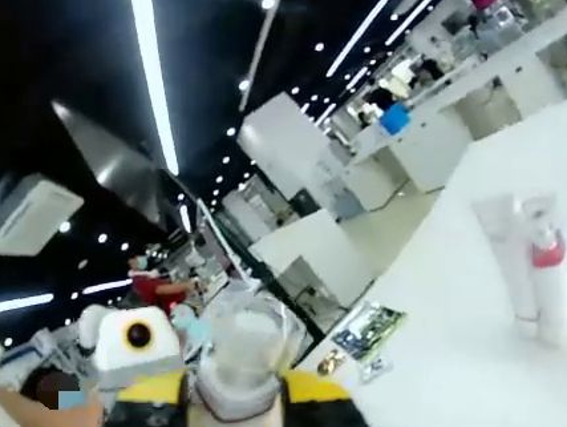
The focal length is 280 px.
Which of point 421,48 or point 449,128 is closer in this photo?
point 449,128

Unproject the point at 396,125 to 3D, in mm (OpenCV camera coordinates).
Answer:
(1230, -955, 2722)

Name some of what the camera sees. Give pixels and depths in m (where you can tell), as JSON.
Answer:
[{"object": "green card", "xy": [367, 329], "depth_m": 0.497}, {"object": "table", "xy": [498, 401]}, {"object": "clear cap", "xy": [239, 345]}, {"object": "tube", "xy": [506, 261]}]

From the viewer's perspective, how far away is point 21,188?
1.646 metres

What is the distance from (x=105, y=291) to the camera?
180.04 inches

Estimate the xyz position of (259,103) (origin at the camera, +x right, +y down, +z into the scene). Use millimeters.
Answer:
(-376, -2066, 4909)

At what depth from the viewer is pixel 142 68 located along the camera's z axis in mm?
1895

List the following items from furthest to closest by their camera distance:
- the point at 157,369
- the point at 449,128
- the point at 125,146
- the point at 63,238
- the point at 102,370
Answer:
the point at 63,238 > the point at 449,128 > the point at 125,146 > the point at 157,369 > the point at 102,370

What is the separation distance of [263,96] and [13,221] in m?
4.338

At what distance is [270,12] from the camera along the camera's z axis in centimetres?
255.0

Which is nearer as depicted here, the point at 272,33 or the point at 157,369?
the point at 157,369

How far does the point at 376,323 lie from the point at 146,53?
7.422 ft

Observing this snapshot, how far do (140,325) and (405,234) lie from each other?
2632mm

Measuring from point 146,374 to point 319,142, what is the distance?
16.170 ft

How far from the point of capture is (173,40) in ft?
7.127

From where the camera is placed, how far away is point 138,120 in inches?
108.14

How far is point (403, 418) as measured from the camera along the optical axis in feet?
0.837

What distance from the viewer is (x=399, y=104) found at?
2.727 m
